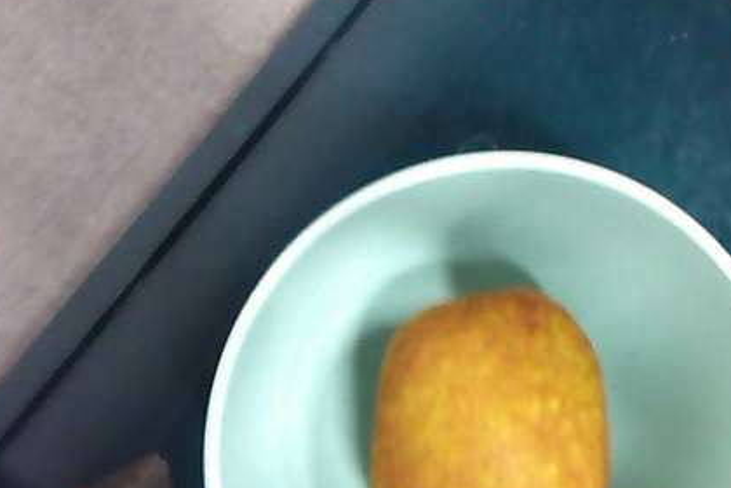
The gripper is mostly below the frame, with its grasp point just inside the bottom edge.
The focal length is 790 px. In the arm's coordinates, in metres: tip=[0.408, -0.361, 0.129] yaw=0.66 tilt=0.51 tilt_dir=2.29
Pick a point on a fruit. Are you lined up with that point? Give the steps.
Fruit: at (491, 447)
Where the gripper would land: (476, 454)
Error right in the image ≈ 0.003 m
Error up in the image ≈ 0.001 m
Image right, in the arm's axes = (cos(yaw), sin(yaw)) = (cos(0.66), sin(0.66)) = (0.790, 0.613)
Image up, in the arm's axes = (-sin(yaw), cos(yaw)) = (-0.613, 0.790)
Move = error right · image right + error up · image up = 0.003 · (0.790, 0.613) + 0.001 · (-0.613, 0.790) = (0.002, 0.003) m
New position = tip + move = (0.408, -0.361) + (0.002, 0.003) = (0.410, -0.358) m
Length of the move = √(0.002² + 0.003²) = 0.004 m
Lined up (within 0.02 m)? 0.004 < 0.02, so yes
